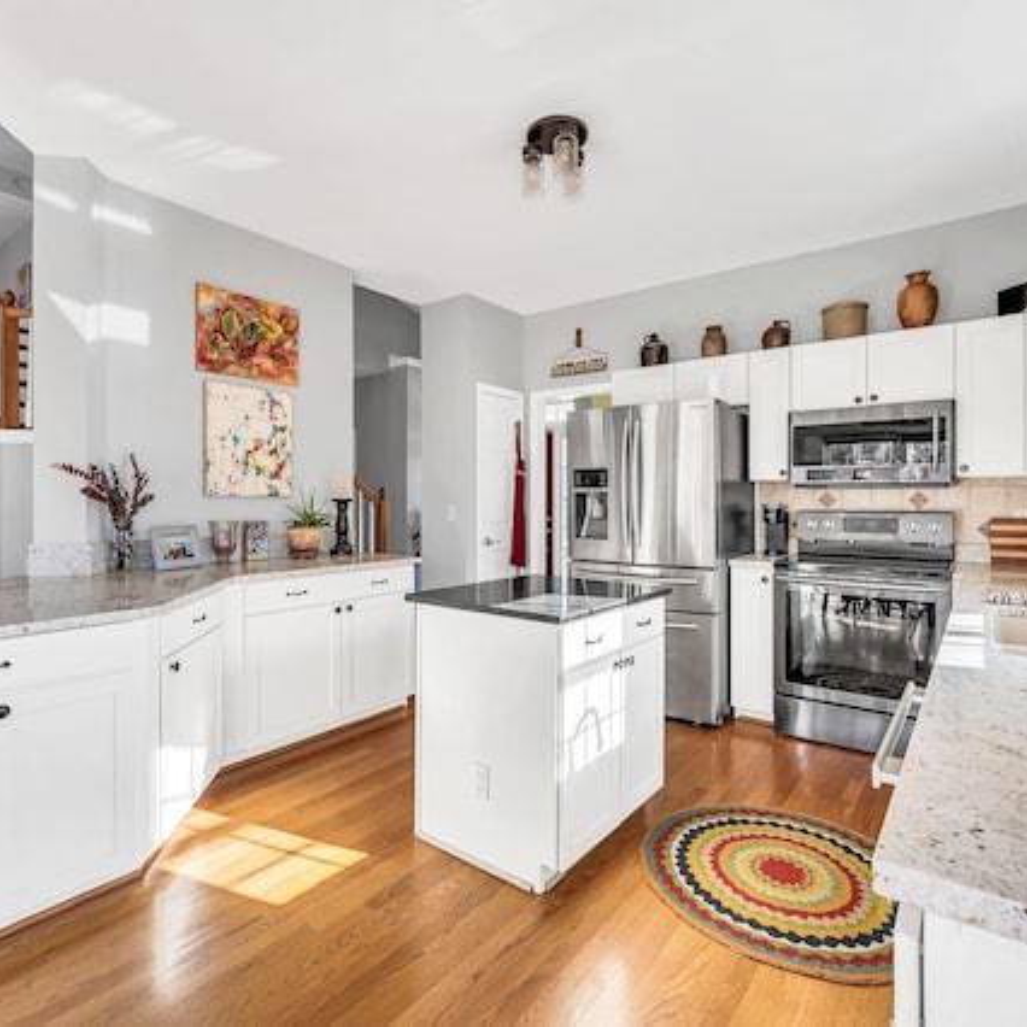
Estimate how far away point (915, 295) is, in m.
3.354
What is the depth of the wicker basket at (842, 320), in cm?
356.4
